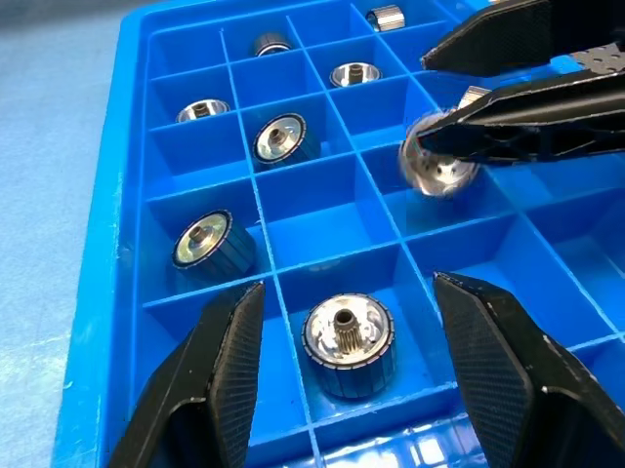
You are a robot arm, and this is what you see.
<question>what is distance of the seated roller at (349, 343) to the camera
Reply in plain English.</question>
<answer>About 14.1cm from the camera.</answer>
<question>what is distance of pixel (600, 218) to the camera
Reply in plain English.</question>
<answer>About 17.8cm from the camera.</answer>
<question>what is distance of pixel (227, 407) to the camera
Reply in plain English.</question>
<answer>About 6.9cm from the camera.</answer>
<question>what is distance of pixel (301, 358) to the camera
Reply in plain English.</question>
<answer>About 16.7cm from the camera.</answer>
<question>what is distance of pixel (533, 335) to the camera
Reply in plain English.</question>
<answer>About 7.0cm from the camera.</answer>
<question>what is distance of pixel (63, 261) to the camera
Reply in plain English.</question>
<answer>About 23.8cm from the camera.</answer>
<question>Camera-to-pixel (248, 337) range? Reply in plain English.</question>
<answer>Estimated at 8.7cm.</answer>
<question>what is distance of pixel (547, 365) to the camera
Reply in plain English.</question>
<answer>Roughly 6.4cm.</answer>
